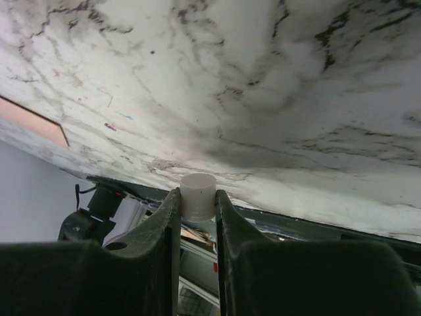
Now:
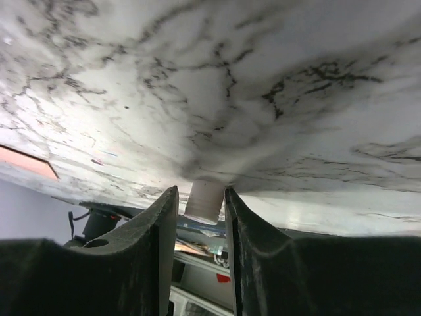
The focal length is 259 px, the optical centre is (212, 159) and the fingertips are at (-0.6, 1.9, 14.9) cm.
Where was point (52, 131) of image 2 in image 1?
[68, 86]
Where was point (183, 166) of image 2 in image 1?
[201, 135]
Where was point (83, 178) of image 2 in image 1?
[94, 146]
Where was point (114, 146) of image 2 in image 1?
[131, 106]
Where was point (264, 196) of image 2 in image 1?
[284, 176]
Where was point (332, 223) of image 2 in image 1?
[351, 214]
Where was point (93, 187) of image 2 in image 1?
[103, 159]
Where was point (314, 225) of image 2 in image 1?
[329, 215]
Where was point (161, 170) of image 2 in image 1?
[177, 139]
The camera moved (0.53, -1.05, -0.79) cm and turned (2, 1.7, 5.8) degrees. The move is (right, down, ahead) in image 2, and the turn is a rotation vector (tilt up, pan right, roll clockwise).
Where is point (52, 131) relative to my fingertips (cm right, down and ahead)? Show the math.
In image 1: (68, 86)
Lens distortion: small
With the camera's turn undone = (68, 86) rotated by (-2, -1.7, -5.8) degrees = (53, 110)
Disparity in y = 110 - 131 = -21 px
Pixels from centre = 110 - 159 = -49 px
Depth = (focal length * move down - pixels from centre * move ahead) / disparity = (259 * (-1.05) - (-49) * (-0.79)) / (-21) = (-271.95 - 38.71) / (-21) = -310.66 / (-21) = 14.8 cm
Right of the camera ~ -9.3 cm
Down from the camera ~ -1.6 cm
From the fingertips = (right, down, depth) - fingertips = (-9.3, -1.6, 14.8) - (-0.6, 1.9, 14.9) = (-8.7, -3.5, -0.1) cm
Between the fingers? no
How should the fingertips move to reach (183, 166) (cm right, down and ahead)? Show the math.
In image 1: (201, 135)
Lens distortion: small
With the camera's turn undone = (201, 135) rotated by (-2, -1.7, -5.8) degrees = (191, 146)
Disparity in y = 146 - 166 = -20 px
Pixels from centre = 146 - 159 = -13 px
Depth = (focal length * move down - pixels from centre * move ahead) / disparity = (259 * (-1.05) - (-13) * (-0.79)) / (-20) = (-271.95 - 10.27) / (-20) = -282.22 / (-20) = 14.1 cm
Right of the camera = (x - centre x) * depth / focal length = (183 - 212) * 14.1 / 259 = -1.6 cm
Down from the camera = (y - centre y) * depth / focal length = (166 - 159) * 14.1 / 259 = 0.4 cm
From the fingertips = (right, down, depth) - fingertips = (-1.6, 0.4, 14.1) - (-0.6, 1.9, 14.9) = (-1.0, -1.5, -0.8) cm
Between the fingers? maybe
